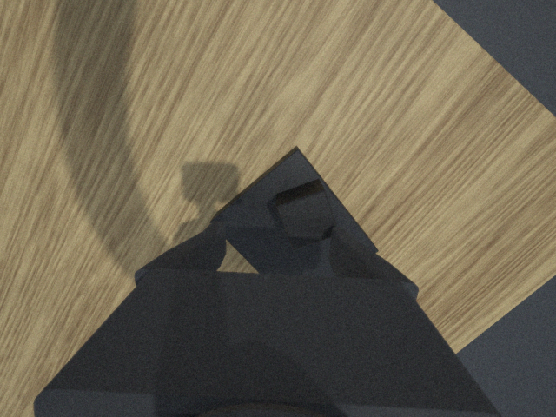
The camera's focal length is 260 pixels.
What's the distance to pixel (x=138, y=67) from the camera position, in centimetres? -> 18.3 centimetres.
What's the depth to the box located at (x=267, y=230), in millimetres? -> 194 millimetres.
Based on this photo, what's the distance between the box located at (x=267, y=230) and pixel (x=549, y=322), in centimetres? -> 163.5 centimetres.
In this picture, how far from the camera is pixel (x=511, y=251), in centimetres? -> 22.2 centimetres.
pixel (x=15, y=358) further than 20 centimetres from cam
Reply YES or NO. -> YES.
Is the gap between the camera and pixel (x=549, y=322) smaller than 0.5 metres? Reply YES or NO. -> NO.
